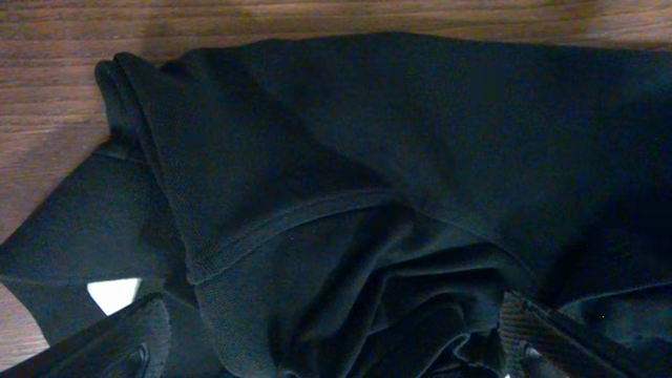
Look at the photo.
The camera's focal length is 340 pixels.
Which sideways direction, right or left, would not bring the gripper nearer to the small white tag @ column 113, row 294 as the camera sees it?
=> right
If this photo were flipped left-to-right, on which side would the small white tag @ column 113, row 294 appear, left or right?
=> right
